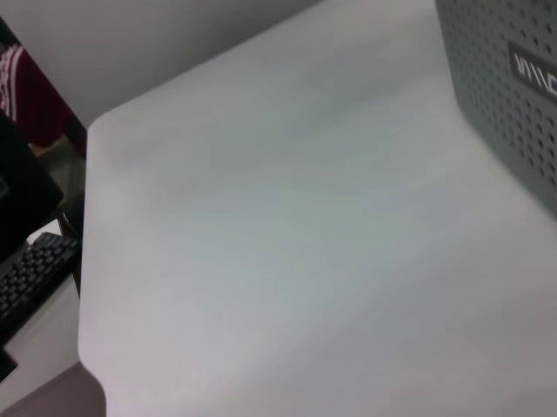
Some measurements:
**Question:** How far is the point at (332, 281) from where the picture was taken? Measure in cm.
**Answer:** 35.1

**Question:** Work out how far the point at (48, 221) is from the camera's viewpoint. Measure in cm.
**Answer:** 92.5

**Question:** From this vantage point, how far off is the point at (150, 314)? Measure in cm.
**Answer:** 39.2

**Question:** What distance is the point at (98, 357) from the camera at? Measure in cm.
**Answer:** 38.2

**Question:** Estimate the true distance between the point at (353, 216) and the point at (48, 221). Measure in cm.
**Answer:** 71.0

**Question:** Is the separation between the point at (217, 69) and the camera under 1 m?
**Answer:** Yes.

